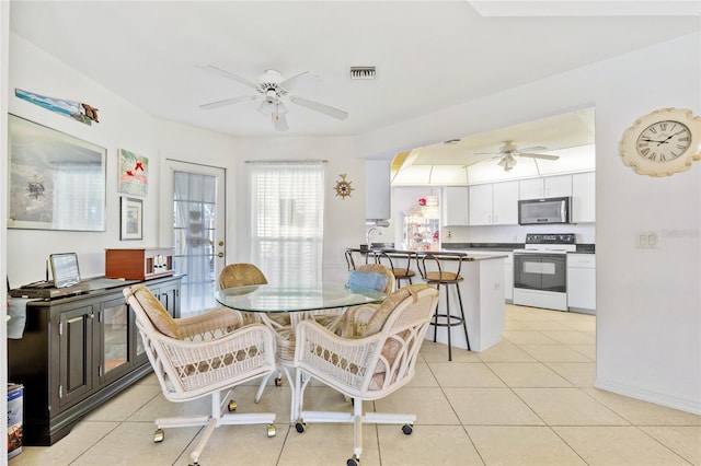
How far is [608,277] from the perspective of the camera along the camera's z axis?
248cm

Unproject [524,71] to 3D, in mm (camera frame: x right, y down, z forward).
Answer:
(1406, -1308, 2664)

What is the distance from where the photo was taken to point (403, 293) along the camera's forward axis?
162 centimetres

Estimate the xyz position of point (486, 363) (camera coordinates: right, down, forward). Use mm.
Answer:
(1249, 1198, 3012)

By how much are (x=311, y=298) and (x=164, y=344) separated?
0.93 meters

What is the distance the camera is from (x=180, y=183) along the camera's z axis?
408cm

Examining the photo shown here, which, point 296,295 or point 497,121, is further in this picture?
point 497,121

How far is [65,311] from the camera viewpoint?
75.9 inches

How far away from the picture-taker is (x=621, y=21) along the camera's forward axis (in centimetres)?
203

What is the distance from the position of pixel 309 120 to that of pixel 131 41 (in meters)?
1.91

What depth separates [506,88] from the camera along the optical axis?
9.73 ft

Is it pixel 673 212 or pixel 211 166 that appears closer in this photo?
pixel 673 212

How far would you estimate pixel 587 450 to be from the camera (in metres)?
1.79

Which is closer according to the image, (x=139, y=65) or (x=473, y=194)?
(x=139, y=65)

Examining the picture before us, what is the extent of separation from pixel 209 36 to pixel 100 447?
2.56 meters

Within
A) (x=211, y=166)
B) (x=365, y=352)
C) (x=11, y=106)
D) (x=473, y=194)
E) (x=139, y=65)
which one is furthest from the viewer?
(x=473, y=194)

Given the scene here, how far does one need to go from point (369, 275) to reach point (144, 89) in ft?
8.63

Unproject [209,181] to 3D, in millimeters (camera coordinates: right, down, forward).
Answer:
(-1872, -692, 4375)

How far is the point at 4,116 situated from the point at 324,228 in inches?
131

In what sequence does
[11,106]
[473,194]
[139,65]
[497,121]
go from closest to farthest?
[11,106] → [139,65] → [497,121] → [473,194]

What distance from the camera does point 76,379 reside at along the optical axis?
2.02m

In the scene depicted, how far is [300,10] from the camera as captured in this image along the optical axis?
1.94 m

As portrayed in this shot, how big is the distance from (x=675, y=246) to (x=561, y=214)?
3.26 meters
